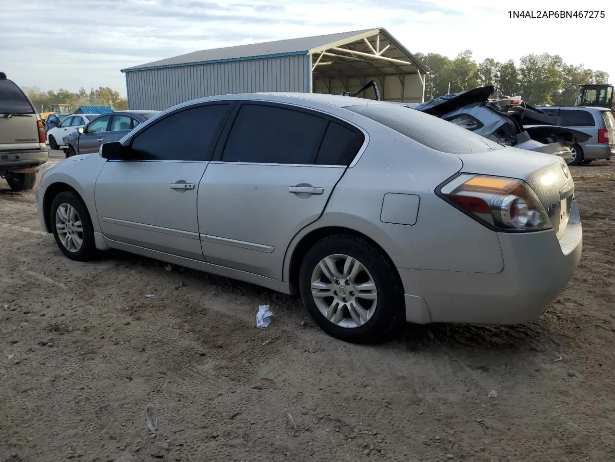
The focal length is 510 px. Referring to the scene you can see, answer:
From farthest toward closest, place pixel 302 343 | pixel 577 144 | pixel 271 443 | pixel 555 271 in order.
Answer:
pixel 577 144
pixel 302 343
pixel 555 271
pixel 271 443

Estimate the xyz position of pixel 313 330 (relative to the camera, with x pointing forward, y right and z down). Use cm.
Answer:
(348, 4, 68)

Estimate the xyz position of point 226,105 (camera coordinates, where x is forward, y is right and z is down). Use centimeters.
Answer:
(394, -63, -97)

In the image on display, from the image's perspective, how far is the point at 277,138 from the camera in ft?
11.7

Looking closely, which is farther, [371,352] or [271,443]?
[371,352]

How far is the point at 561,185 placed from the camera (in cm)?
316

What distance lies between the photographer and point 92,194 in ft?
15.1

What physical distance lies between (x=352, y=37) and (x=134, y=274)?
18.6 meters

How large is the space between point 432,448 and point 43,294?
10.8 ft

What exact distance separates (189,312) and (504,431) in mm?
2306

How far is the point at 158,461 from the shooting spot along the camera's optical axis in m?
2.20

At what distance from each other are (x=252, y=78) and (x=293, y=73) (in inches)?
88.7

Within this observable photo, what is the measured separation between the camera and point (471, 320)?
112 inches

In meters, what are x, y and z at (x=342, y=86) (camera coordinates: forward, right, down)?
(29.84, 2.07, -8.44)

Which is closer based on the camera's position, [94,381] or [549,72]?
[94,381]

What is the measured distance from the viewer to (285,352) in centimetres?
319

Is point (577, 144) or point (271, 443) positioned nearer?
point (271, 443)

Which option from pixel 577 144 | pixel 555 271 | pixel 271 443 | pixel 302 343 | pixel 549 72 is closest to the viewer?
pixel 271 443

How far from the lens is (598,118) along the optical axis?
14336mm

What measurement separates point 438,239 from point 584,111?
14.3 metres

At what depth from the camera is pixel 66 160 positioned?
16.6 feet

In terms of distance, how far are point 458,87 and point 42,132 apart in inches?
2645

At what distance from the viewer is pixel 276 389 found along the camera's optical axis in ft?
9.05
